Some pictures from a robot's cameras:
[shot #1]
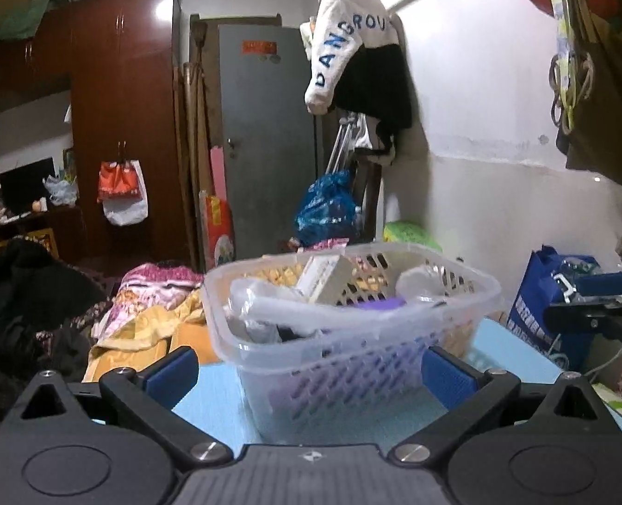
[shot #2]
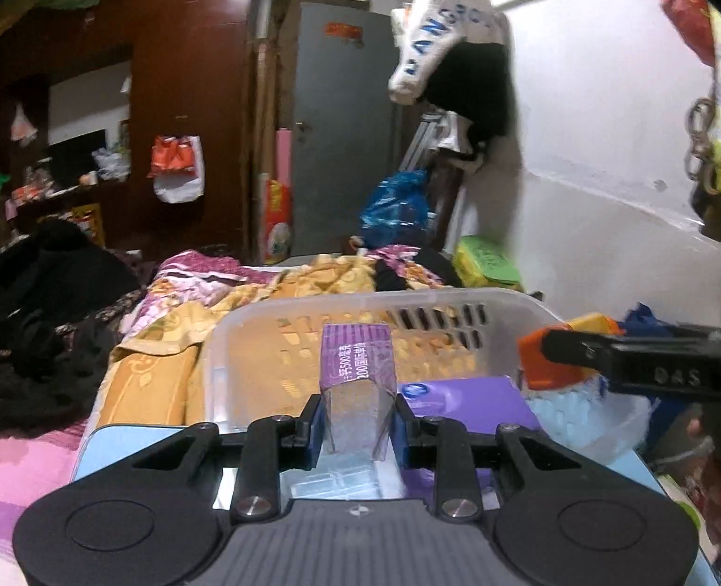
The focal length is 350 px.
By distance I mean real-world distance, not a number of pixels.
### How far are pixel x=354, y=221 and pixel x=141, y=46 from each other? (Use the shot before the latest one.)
~1.9 metres

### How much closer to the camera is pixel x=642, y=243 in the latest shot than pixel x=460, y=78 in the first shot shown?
0.4 metres

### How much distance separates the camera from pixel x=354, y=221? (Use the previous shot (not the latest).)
~1.7 metres

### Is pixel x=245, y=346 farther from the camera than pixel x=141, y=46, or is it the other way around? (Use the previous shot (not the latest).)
pixel x=141, y=46

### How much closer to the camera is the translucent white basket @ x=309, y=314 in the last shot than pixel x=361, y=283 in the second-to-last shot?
0.2 metres

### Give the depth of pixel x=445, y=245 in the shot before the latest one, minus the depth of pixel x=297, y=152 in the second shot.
-1.1 metres

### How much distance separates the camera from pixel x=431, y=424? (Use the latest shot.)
~0.1 metres

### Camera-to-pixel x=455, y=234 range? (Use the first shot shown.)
~1.2 metres

